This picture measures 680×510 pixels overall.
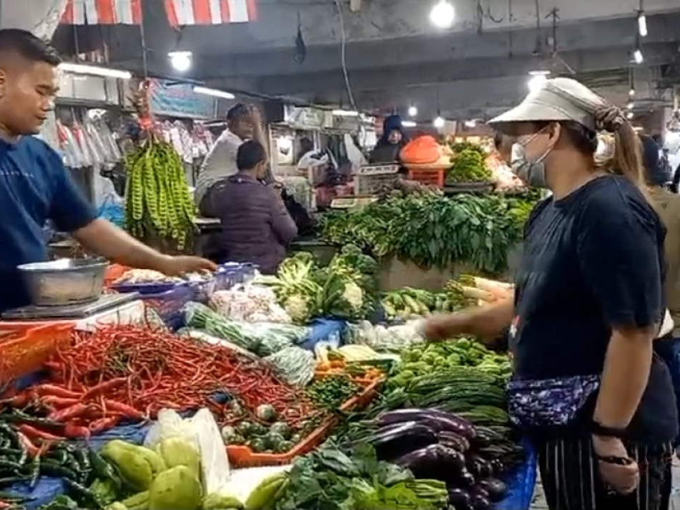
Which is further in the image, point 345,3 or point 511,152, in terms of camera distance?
point 345,3

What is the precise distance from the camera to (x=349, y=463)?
2589 mm

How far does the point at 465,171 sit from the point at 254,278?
3.35 m

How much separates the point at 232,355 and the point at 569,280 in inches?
72.7

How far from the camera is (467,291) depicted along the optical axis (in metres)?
5.75

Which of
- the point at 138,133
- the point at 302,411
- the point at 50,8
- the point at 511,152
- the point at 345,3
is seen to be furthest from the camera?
the point at 345,3

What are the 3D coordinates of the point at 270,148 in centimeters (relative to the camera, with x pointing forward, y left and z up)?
(1555, 117, 179)

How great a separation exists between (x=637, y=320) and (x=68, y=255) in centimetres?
489

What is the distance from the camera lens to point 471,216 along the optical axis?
7.00 m

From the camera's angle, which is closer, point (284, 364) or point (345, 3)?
point (284, 364)

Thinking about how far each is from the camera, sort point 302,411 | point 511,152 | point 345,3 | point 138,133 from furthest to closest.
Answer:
point 345,3, point 138,133, point 302,411, point 511,152

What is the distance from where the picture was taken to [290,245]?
7.88 m

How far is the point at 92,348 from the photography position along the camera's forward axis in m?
3.36

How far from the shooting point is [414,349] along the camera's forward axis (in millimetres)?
4730

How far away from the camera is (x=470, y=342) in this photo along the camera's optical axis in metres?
4.70

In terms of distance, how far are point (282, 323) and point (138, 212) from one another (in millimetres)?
1703

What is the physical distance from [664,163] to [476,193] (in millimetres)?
3643

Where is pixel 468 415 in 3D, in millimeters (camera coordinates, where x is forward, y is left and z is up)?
(3250, -452, -567)

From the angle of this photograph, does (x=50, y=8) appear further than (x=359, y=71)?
No

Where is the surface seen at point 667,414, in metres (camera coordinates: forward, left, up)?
(2.67, -0.96, -0.47)

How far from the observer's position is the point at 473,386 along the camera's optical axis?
3501 mm

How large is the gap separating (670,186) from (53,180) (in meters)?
3.31

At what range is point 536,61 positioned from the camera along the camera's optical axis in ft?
61.3
